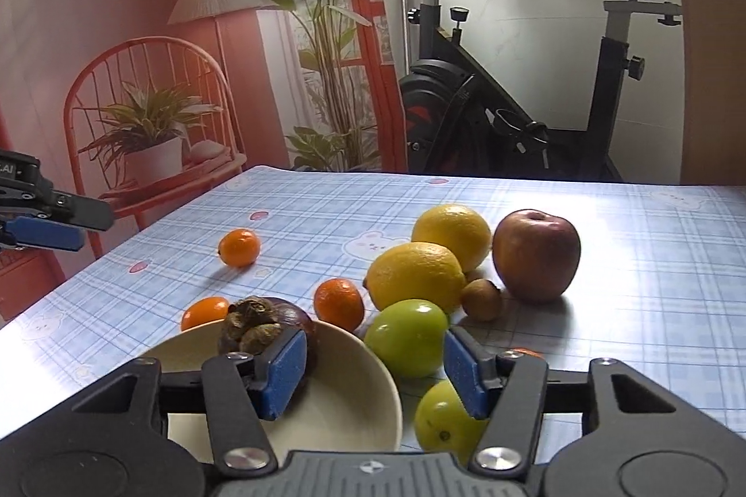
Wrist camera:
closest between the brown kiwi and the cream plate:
the cream plate
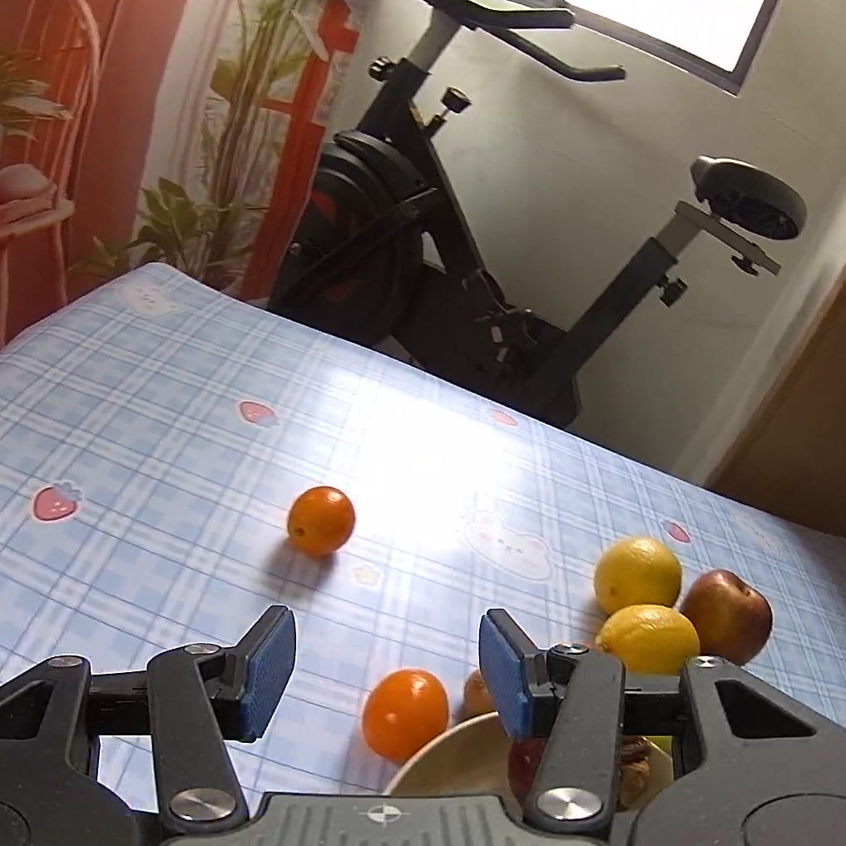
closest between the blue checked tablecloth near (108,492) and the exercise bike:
the blue checked tablecloth
